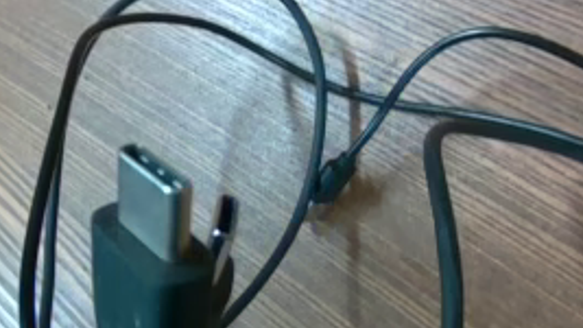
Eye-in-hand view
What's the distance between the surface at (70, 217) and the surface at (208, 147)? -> 8.1 centimetres.
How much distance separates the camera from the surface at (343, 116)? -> 28.8 centimetres.
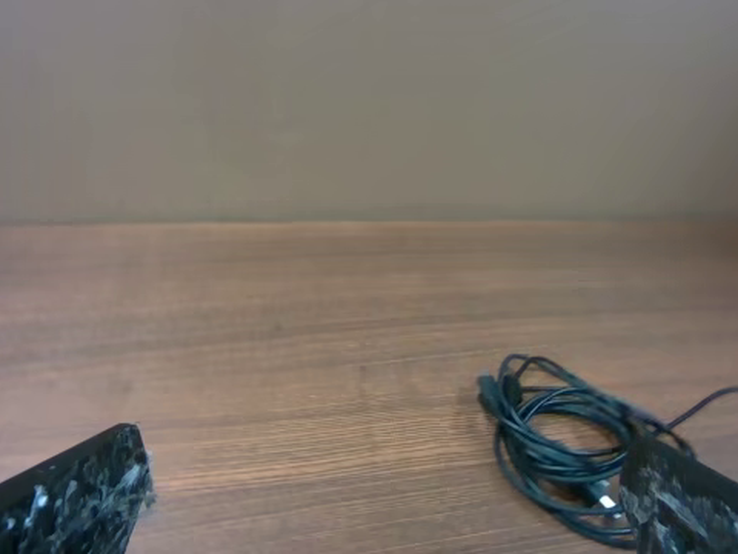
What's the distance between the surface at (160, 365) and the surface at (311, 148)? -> 31.9 centimetres.
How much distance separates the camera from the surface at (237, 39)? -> 52.5 centimetres.
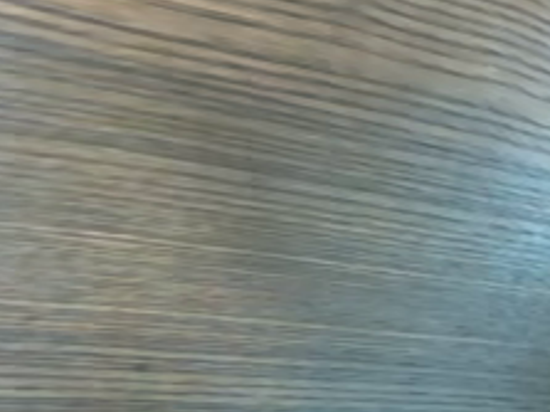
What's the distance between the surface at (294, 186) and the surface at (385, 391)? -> 5.6 centimetres.
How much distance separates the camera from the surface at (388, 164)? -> 17.8 centimetres.
